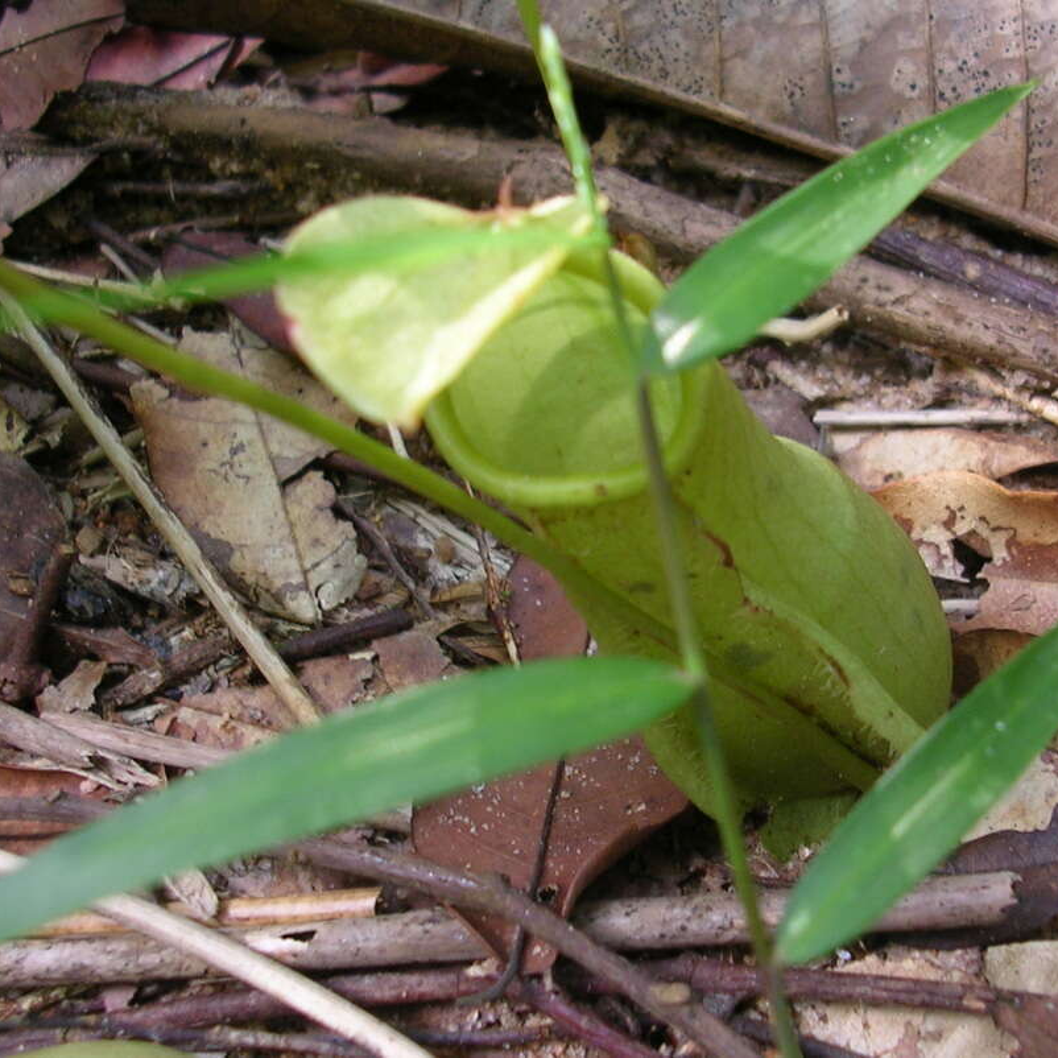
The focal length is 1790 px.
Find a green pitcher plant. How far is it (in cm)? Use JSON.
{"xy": [595, 505], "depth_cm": 20.1}
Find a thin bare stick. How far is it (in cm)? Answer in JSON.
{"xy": [141, 482], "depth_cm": 30.0}
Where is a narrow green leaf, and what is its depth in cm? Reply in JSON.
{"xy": [968, 760], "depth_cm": 19.2}
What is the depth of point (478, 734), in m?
0.164
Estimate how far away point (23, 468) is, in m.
0.298
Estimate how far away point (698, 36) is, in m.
0.326
